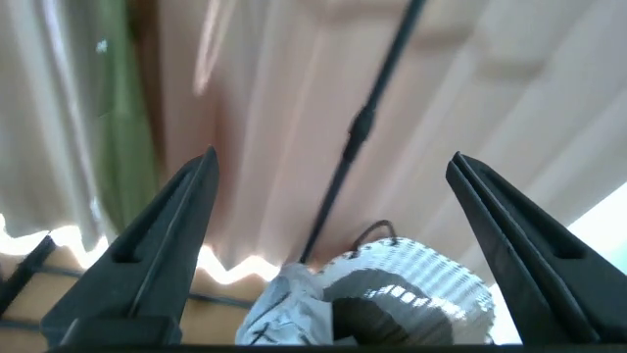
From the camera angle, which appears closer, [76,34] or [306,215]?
[76,34]

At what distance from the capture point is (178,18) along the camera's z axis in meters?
0.56

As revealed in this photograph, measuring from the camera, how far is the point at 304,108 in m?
0.73

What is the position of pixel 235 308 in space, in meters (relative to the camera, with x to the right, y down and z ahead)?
(-0.226, 0.394, 0.957)

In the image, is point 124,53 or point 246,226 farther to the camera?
point 246,226

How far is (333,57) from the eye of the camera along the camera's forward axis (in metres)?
0.65

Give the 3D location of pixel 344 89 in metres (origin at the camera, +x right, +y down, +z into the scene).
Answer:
(0.075, -0.195, 0.706)

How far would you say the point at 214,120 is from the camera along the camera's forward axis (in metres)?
0.72

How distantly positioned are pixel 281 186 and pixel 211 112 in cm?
29.1

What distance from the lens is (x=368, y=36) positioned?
62.9 centimetres

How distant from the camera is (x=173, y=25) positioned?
22.50 inches

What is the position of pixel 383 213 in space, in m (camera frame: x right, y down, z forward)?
(0.206, 0.101, 0.900)

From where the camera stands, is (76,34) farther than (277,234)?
No

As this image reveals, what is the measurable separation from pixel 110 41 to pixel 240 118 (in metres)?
0.28

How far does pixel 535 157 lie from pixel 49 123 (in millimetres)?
1105

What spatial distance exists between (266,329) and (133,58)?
56.6 cm

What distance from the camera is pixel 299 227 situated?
1.04m

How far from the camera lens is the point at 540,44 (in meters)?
0.61

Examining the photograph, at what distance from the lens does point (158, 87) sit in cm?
65.1

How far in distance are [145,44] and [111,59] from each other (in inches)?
2.61

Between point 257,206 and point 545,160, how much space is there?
763mm
